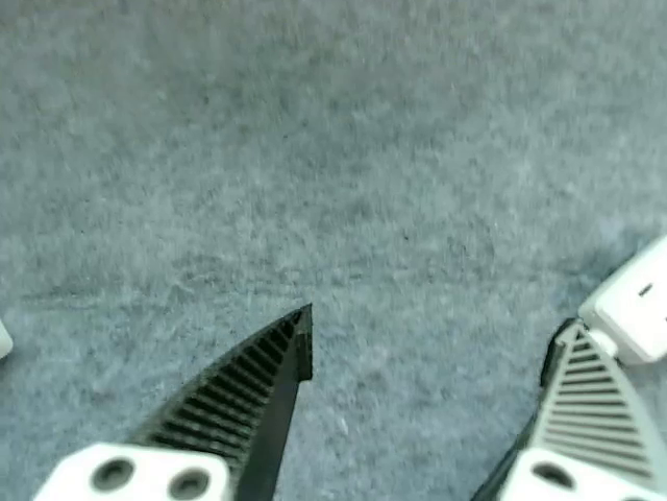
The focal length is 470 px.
Comparing pixel 413,435 and pixel 510,91, the more distant object is pixel 510,91.
The depth of pixel 266,461 is 0.092 m.
Pixel 453,339 lies at roughly 0.185 m from the camera.
Between pixel 81,115 and pixel 510,383, the one lying at greater depth is pixel 81,115.
Straight-line distance, pixel 249,189 to pixel 510,383: 0.136 m.
Along the camera's viewing axis, pixel 249,189 is 0.216 m out.
